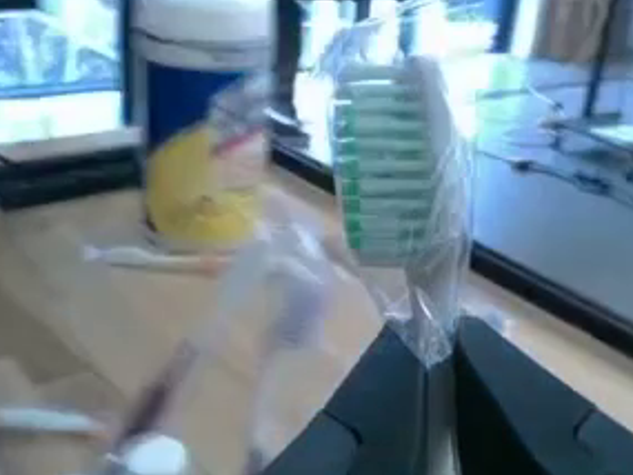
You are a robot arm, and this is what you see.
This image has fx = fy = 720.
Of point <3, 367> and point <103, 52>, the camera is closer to point <3, 367>.
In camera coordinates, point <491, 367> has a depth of 3.4 in.
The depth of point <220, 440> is 16.7 in.
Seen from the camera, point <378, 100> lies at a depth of 4.1 in.
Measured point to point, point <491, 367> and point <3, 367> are 17.7 in apart.
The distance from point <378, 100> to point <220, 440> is 14.0 in.
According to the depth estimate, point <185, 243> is 24.4 in from the camera.
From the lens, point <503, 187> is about 130.3 in away.
